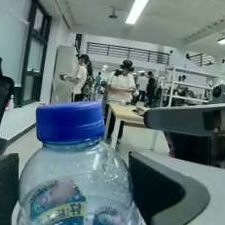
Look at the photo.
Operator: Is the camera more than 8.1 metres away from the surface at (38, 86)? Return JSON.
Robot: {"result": false}
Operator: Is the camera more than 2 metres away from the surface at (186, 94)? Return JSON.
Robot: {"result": true}
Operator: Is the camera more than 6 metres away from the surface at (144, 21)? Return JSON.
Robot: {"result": false}
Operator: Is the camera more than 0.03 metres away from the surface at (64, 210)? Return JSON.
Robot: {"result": true}
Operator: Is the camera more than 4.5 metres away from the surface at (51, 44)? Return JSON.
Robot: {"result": false}
